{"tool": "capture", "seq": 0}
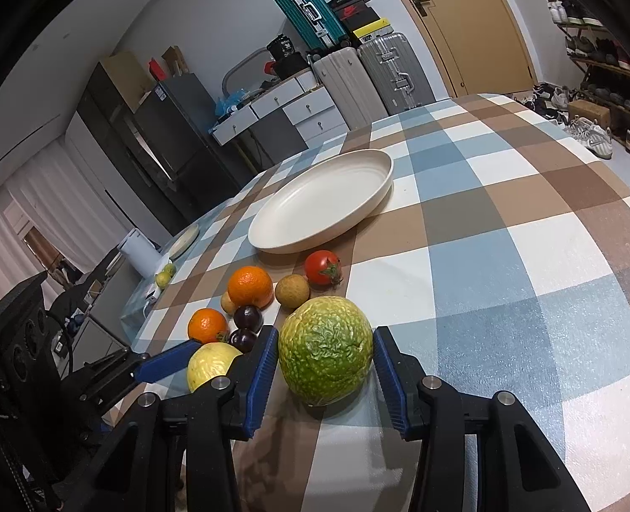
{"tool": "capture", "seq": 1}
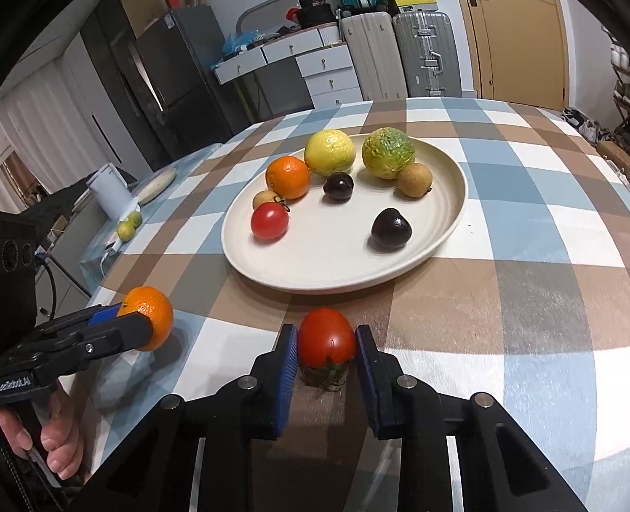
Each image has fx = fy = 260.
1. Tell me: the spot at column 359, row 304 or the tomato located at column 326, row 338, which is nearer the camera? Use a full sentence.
For the spot at column 359, row 304 versus the tomato located at column 326, row 338, closer to the camera is the tomato located at column 326, row 338.
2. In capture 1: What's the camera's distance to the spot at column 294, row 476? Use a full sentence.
The depth of the spot at column 294, row 476 is 9 cm.
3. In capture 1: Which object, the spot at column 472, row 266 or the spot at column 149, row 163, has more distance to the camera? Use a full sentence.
Between the spot at column 472, row 266 and the spot at column 149, row 163, the object deeper in the scene is the spot at column 149, row 163.
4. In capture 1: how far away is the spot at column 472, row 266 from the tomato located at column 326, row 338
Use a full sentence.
The tomato located at column 326, row 338 and the spot at column 472, row 266 are 10 cm apart.
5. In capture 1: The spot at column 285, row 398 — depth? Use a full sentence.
From the lens, the spot at column 285, row 398 is about 8 cm away.
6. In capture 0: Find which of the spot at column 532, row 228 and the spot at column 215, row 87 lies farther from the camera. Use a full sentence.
Seen from the camera, of the spot at column 532, row 228 and the spot at column 215, row 87 the further one is the spot at column 215, row 87.
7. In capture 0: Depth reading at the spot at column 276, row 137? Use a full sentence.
The distance from the camera to the spot at column 276, row 137 is 230 cm.
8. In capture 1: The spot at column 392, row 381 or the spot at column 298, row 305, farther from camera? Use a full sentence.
In terms of distance to the camera, between the spot at column 392, row 381 and the spot at column 298, row 305 the larger belongs to the spot at column 298, row 305.
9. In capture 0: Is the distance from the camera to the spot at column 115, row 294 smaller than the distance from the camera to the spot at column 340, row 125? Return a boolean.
true
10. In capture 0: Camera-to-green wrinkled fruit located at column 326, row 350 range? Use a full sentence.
The green wrinkled fruit located at column 326, row 350 sits 9 cm from the camera.
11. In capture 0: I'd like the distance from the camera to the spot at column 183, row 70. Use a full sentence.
The camera is separated from the spot at column 183, row 70 by 184 cm.
